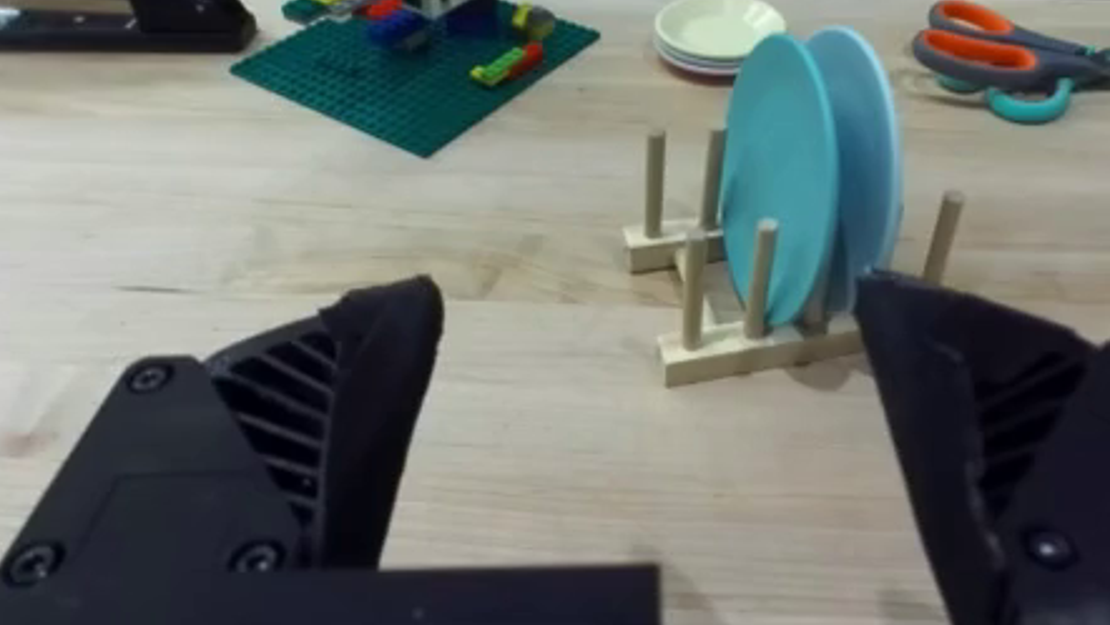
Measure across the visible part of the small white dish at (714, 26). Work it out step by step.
Real size: about 7.8 cm
Edges: (656, 26), (784, 26)
Size in the image = 784 - 656 = 128 px
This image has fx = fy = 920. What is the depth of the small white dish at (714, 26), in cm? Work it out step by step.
Depth = focal length * real size / size in the image = 920 * 7.8 / 128 = 56.1 cm
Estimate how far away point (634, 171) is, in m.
0.478
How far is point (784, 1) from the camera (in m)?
0.629
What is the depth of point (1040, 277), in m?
0.416
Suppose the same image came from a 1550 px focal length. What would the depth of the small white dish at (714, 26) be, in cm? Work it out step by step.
Depth = focal length * real size / size in the image = 1550 * 7.8 / 128 = 94.5 cm
